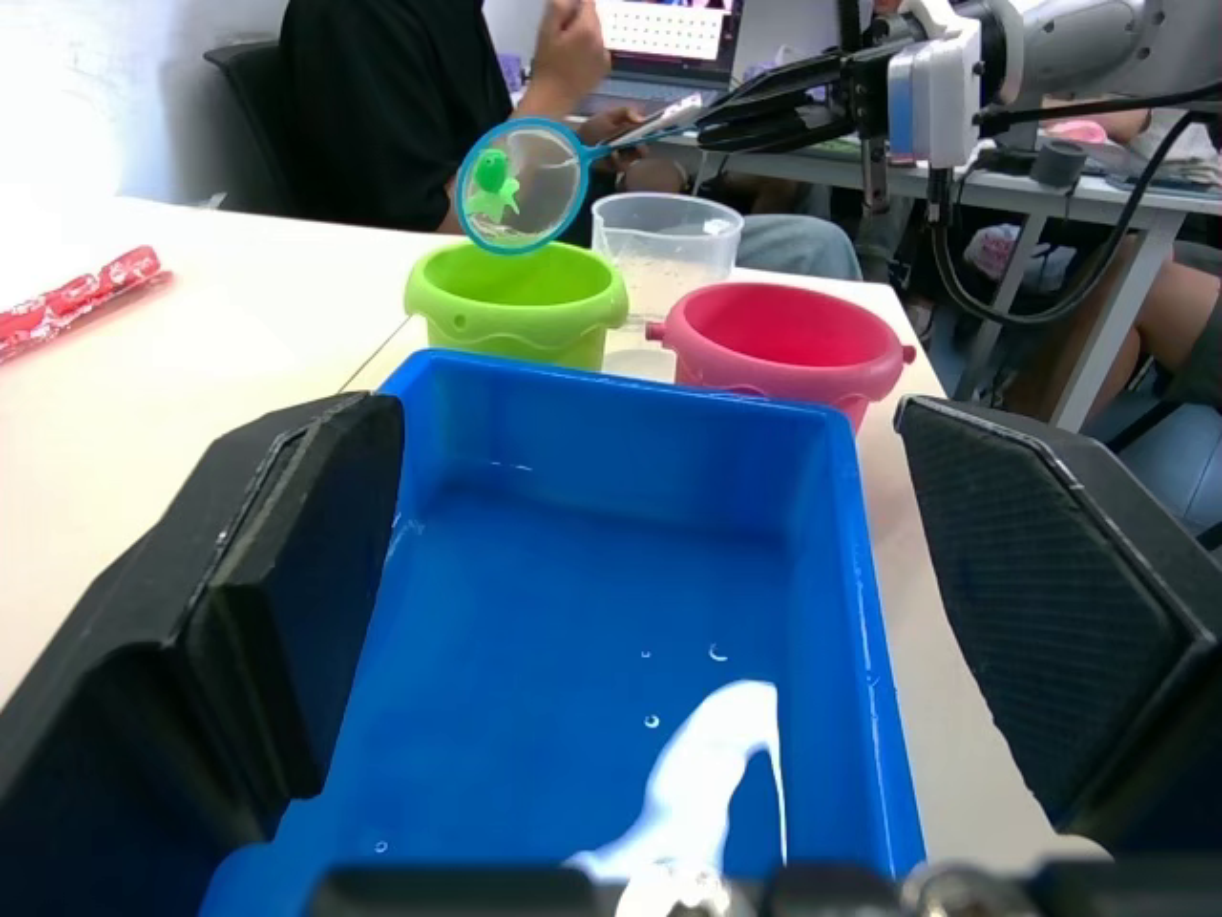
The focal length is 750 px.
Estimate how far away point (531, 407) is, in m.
0.332
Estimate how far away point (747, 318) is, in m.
0.412
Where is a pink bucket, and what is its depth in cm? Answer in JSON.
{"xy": [753, 339], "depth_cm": 41.9}
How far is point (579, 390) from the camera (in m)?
0.324
